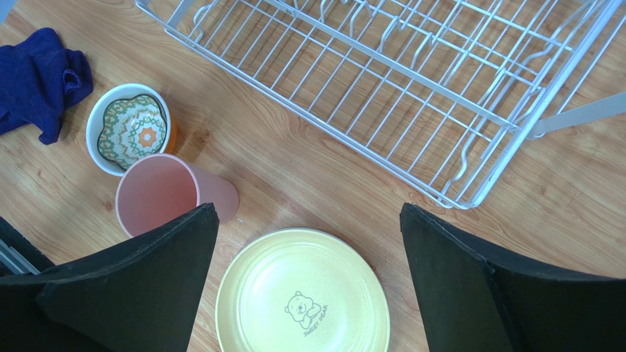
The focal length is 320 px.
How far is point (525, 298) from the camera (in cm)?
6.1
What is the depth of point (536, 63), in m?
0.359
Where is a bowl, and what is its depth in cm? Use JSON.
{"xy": [131, 125], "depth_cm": 42.9}
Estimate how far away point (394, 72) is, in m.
0.389
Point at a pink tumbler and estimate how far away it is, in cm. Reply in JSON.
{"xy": [166, 186], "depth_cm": 34.6}
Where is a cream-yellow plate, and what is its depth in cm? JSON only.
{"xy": [301, 303], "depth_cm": 37.3}
